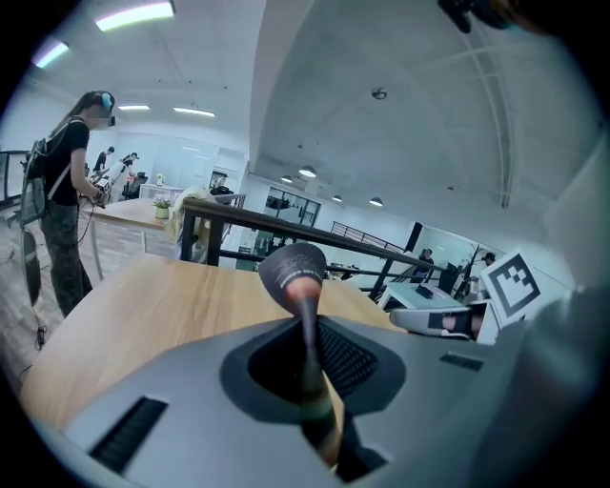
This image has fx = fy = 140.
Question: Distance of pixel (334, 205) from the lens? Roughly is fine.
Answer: 7.07 meters

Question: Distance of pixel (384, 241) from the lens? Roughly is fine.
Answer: 5.64 meters

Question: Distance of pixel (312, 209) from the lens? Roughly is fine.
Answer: 6.89 meters

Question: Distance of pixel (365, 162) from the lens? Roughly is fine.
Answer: 4.19 meters

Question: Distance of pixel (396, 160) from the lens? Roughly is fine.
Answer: 3.40 meters

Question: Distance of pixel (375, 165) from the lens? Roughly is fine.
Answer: 4.14 meters

